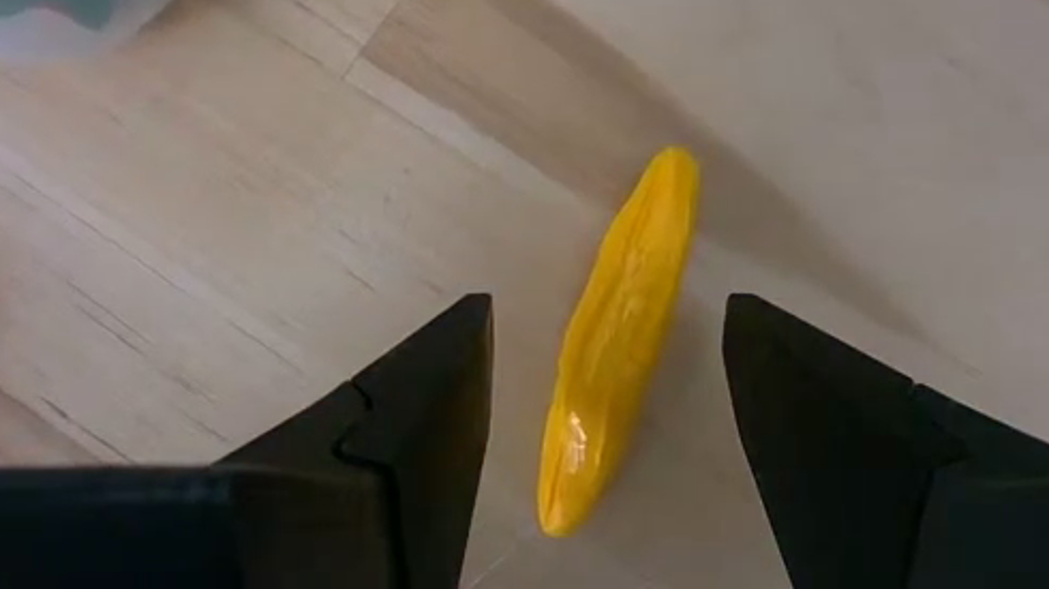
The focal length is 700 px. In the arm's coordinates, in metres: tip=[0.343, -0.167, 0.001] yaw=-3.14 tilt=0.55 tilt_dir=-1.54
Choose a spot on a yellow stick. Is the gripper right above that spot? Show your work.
Yellow stick: at (617, 339)
Where the gripper would land: (621, 331)
Offset right in the image ≈ -0.001 m
Offset up in the image ≈ -0.001 m
Image right, in the arm's axes = (cos(yaw), sin(yaw)) = (cos(-3.14), sin(-3.14)) = (-1.000, -0.002)
Image up, in the arm's axes = (-sin(yaw), cos(yaw)) = (0.002, -1.000)
Move = offset right × image right + offset up × image up = -0.001 × (-1.000, -0.002) + (-0.001) × (0.002, -1.000) = (0.001, 0.001) m
Target = tip + move = (0.343, -0.167) + (0.001, 0.001) = (0.344, -0.166) m
Distance to move = √(0.001² + 0.001²) = 0.001 m
Lined up (within 0.02 m)? 0.001 < 0.02, so yes
